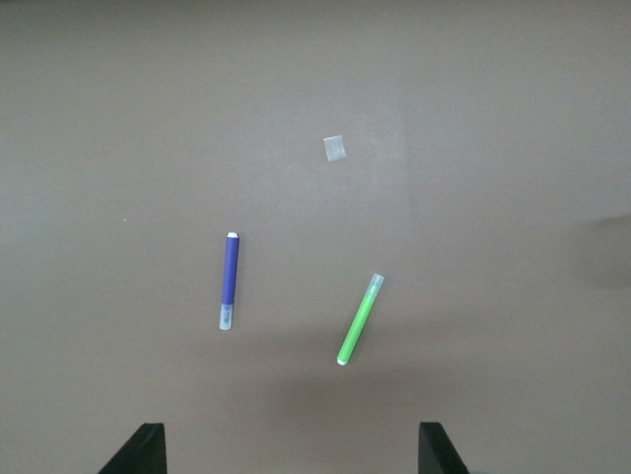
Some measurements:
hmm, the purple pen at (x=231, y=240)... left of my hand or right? left
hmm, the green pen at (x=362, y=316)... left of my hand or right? right
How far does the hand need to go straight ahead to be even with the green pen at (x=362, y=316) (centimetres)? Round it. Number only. 41
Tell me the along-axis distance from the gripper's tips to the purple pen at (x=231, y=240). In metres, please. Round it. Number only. 0.42
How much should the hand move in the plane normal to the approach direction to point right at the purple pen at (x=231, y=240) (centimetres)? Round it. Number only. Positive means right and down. [-11, -7]
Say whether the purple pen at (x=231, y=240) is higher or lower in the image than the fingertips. higher
